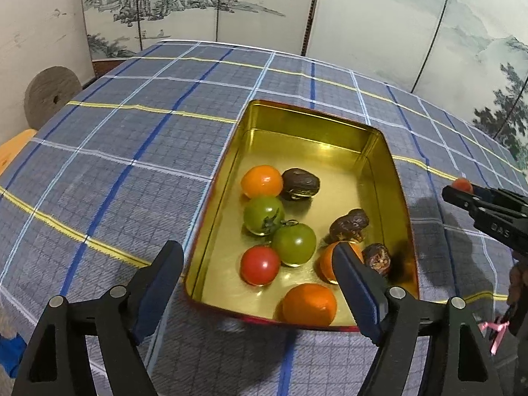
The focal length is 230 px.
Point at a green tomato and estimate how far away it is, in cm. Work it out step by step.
Position in the image: (263, 214)
Endpoints: (243, 215), (284, 215)
Size in the image = 284 − 243 = 41 px
Real size ≈ 3.4 cm
Distance from the camera = focal length × real size ÷ size in the image = 230 × 3.4 ÷ 41 = 19.1 cm
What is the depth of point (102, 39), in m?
1.086
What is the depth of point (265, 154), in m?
0.280
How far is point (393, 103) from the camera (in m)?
0.449
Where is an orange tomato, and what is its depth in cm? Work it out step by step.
Position in the image: (263, 179)
Endpoints: (240, 183), (282, 179)
Size in the image = √((282 − 240)² + (183 − 179)²) = 42 px
Real size ≈ 4.0 cm
Distance from the camera = focal length × real size ÷ size in the image = 230 × 4.0 ÷ 42 = 21.9 cm
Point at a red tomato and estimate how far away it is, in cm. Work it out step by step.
Position in the image: (260, 262)
Endpoints: (240, 265), (279, 265)
Size in the image = 279 − 240 = 39 px
Real size ≈ 3.0 cm
Distance from the camera = focal length × real size ÷ size in the image = 230 × 3.0 ÷ 39 = 17.7 cm
